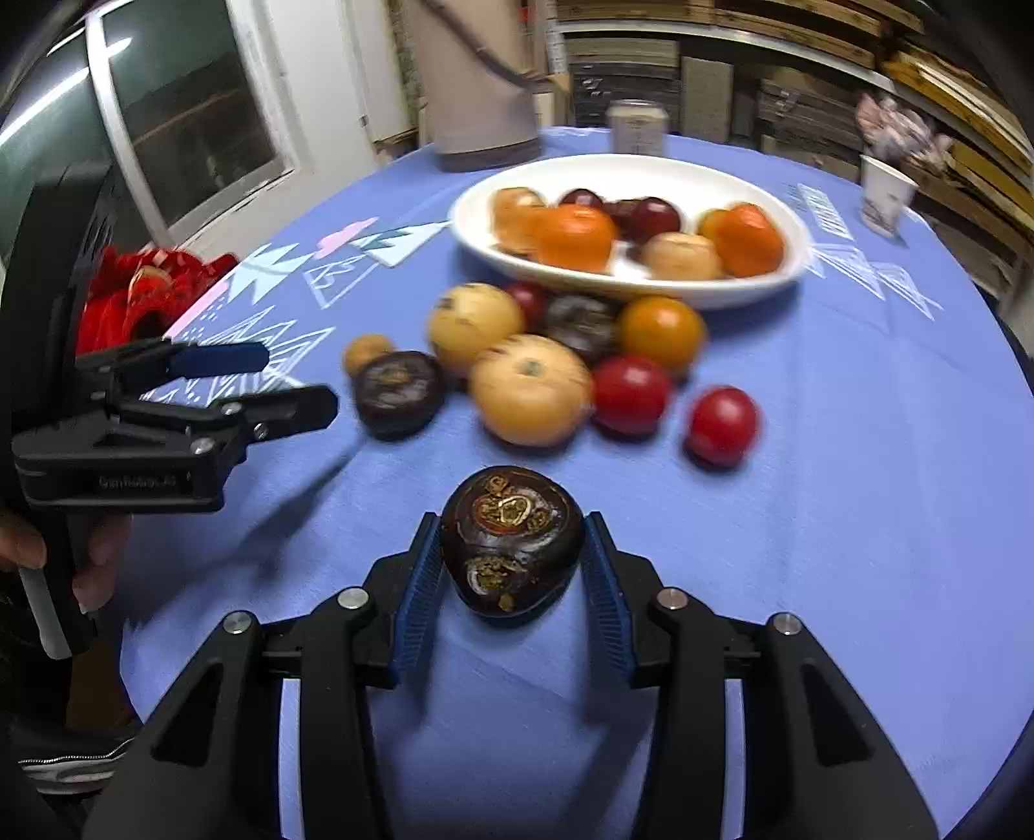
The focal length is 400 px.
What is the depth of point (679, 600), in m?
0.072
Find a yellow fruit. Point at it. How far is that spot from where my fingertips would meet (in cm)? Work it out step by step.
Where the fingertips would meet: pixel (514, 534), depth ≈ 12.9 cm
Yellow fruit: pixel (530, 399), depth ≈ 14.2 cm
Ahead = object depth - fingertip depth = 14.2 - 12.9 = 1.3 cm
Right of the fingertips ≈ 0.6 cm
Down from the fingertips ≈ -4.6 cm
Distance = √(ahead² + right² + down²) = √(1.3² + 0.6² + (-4.6)²) = 4.8 cm
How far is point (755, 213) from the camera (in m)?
0.157
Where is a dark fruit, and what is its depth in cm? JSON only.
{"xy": [512, 540], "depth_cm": 10.4}
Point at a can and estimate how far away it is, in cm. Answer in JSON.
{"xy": [637, 126], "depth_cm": 31.8}
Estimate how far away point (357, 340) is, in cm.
19.2
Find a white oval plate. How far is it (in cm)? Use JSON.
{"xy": [744, 288], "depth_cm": 15.7}
